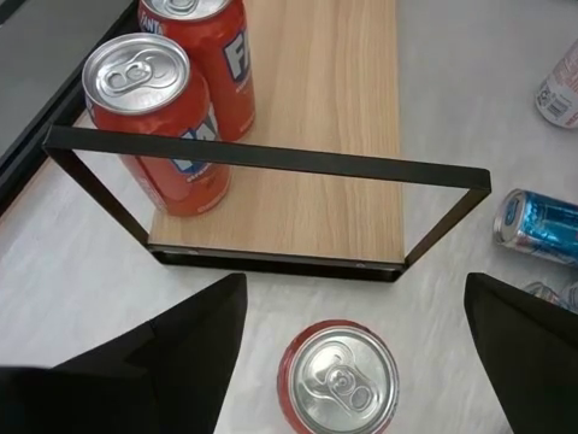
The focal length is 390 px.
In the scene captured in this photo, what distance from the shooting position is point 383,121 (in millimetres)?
348

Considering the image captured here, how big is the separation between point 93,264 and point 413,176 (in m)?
0.28

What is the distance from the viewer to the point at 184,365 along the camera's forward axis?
0.07 m

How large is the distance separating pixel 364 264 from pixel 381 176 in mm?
148

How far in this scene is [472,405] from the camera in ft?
0.96

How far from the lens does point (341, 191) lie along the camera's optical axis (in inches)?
12.57

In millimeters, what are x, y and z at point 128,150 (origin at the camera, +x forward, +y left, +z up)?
(174, 69, 29)

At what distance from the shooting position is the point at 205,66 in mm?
243

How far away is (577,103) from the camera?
1.186 feet

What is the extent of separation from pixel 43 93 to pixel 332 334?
5.295 feet

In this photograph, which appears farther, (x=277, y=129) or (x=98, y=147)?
(x=277, y=129)

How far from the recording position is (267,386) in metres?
0.30

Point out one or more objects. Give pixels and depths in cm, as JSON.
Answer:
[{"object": "red can", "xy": [337, 380], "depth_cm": 18.8}, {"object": "dark rail", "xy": [265, 163], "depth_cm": 17.1}, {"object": "shelf board", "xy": [313, 109], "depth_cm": 35.2}]

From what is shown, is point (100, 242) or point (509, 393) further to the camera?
point (100, 242)

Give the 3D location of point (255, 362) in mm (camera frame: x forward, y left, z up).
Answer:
(308, 26, -114)

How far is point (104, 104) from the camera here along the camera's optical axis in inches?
7.77

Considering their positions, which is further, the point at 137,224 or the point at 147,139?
the point at 137,224

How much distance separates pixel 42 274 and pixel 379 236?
0.917 feet
